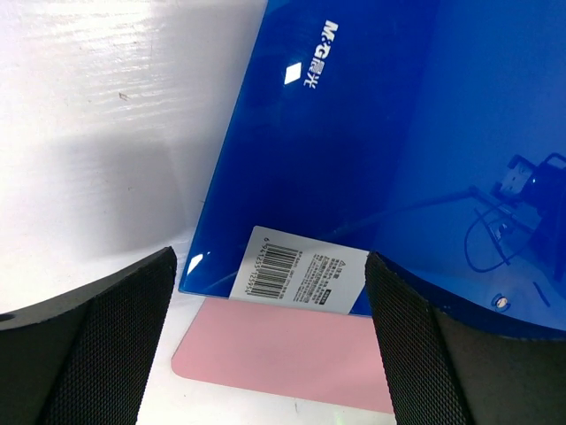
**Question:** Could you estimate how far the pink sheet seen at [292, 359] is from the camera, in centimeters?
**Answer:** About 22.4 cm.

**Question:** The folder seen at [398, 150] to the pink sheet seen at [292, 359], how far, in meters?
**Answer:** About 0.146 m.

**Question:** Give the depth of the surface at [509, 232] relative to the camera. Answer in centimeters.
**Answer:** About 20.3 cm.

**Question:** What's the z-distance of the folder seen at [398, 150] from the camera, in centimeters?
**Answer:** About 16.5 cm.

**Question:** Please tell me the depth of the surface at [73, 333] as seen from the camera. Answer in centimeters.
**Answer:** About 7.8 cm.

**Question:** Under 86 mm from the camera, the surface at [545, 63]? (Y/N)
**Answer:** N.

